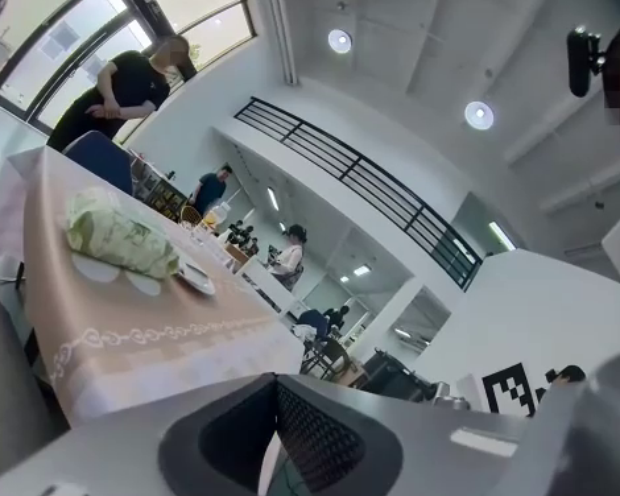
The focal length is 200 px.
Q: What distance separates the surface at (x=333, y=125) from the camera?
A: Around 4059mm.
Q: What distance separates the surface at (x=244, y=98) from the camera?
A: Around 4145mm.
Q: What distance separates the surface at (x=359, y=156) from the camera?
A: Around 3848mm.
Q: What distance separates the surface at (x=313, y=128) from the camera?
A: Around 4057mm.
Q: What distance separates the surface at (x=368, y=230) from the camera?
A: Around 3537mm.
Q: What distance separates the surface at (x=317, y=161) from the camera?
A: Around 3954mm.
